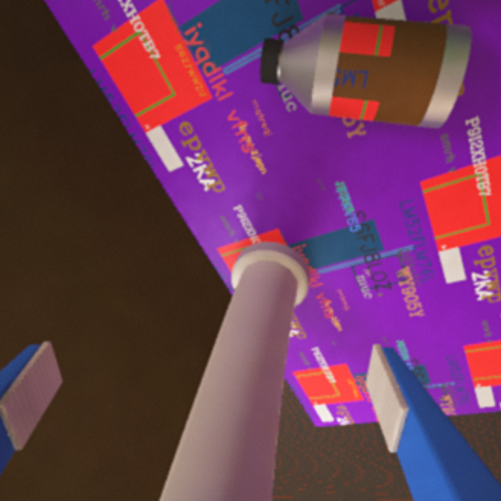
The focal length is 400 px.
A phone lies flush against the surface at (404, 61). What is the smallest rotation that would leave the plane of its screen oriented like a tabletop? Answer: 25 degrees
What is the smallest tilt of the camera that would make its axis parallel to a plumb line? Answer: 36 degrees
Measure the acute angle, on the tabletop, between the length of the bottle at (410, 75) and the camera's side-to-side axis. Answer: 3 degrees
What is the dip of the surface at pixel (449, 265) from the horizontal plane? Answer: 0 degrees
